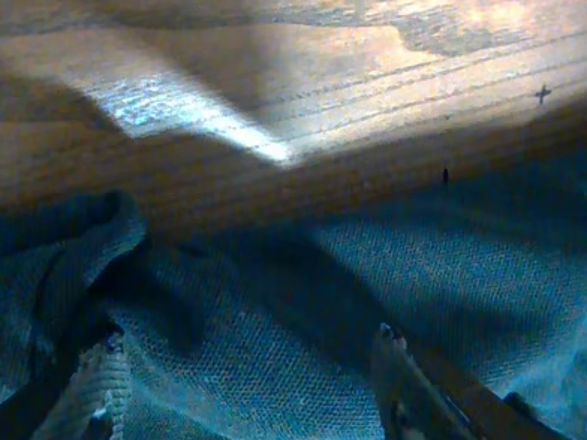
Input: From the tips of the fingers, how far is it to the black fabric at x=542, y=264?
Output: 3.6 inches
